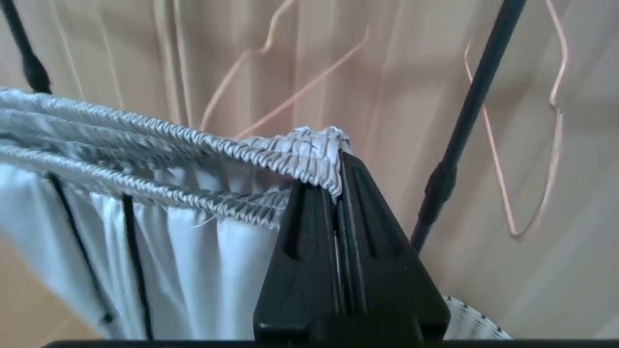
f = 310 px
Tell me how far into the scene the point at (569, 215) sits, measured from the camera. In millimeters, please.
Relative to the camera, the point at (569, 215) sits at a depth of 733 millimeters.

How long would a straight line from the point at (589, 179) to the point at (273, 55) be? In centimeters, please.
The point at (589, 179) and the point at (273, 55) are 74.4 centimeters apart.

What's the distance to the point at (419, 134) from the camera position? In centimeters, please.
The point at (419, 134) lies at roughly 72.5 centimeters from the camera.

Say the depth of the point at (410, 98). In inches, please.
From where the picture was taken, the point at (410, 98) is about 26.9 inches away.

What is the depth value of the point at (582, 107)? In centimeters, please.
From the viewpoint of this photo, the point at (582, 107) is 61.1 centimeters away.

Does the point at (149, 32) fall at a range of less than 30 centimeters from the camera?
nope

